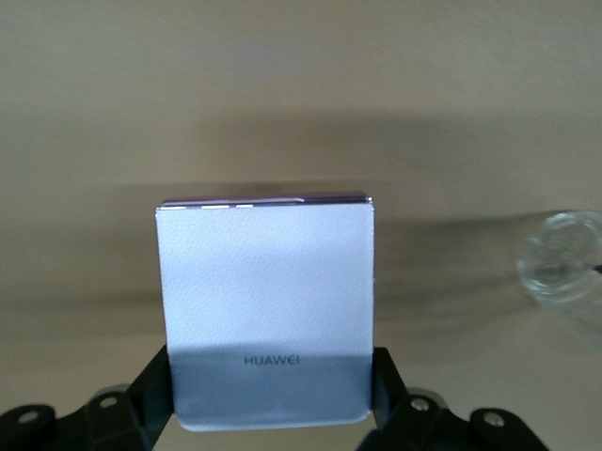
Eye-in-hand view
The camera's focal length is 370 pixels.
Q1. Could a parallel gripper set to 3 cm close around the phone?
A1. no

Q2. I want to know how far the phone is from the camera. [centimetres]
A2. approx. 12.6 cm

